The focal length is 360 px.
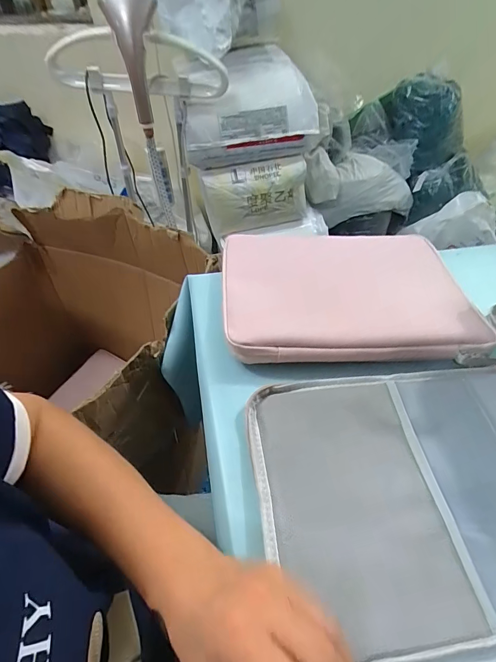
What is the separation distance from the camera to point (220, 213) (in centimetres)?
114.5

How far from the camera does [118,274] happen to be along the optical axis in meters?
0.899

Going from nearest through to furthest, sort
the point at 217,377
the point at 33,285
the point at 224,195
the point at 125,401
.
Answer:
the point at 217,377 → the point at 125,401 → the point at 33,285 → the point at 224,195

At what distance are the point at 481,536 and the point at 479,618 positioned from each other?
6.0 centimetres

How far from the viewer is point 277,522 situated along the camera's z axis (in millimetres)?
294

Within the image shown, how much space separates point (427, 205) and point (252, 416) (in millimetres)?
1397

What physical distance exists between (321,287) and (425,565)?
0.912 ft

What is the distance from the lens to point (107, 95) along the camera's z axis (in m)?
0.795

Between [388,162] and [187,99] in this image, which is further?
[388,162]

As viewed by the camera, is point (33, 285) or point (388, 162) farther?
point (388, 162)

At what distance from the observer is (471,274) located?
0.587 m

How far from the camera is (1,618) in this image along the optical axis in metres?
0.168

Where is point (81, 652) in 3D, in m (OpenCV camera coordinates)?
(-0.090, 0.175, 0.198)

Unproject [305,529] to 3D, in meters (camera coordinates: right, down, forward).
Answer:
(0.046, 0.160, 0.293)

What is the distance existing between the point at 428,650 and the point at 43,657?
234 mm

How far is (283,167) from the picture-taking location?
107.4 cm

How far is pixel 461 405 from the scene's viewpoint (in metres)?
0.376

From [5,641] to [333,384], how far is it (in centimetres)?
31.0

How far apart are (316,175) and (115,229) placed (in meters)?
0.750

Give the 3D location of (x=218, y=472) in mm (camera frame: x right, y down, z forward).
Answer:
(-28, 133, 341)

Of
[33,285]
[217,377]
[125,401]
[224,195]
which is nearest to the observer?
[217,377]

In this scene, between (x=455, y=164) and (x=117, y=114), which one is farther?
(x=455, y=164)

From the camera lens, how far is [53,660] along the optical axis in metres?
0.179
